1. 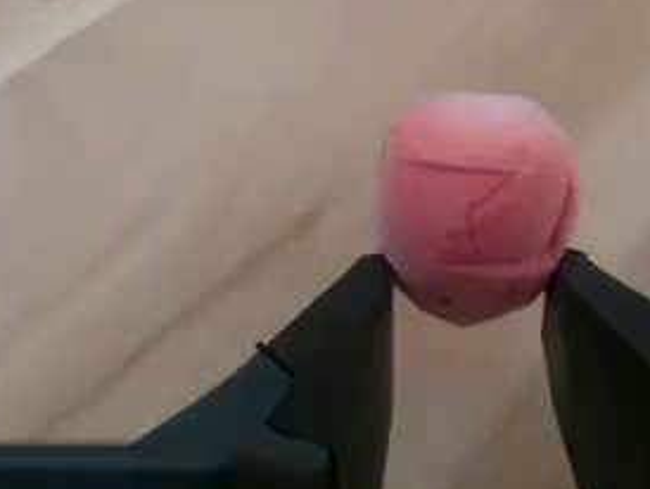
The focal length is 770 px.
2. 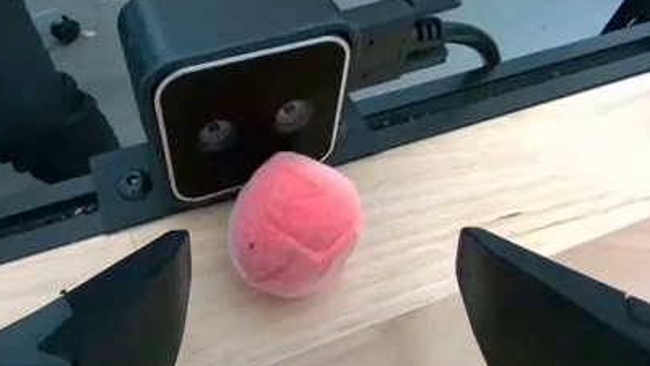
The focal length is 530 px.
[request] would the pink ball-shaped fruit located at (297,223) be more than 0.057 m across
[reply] no
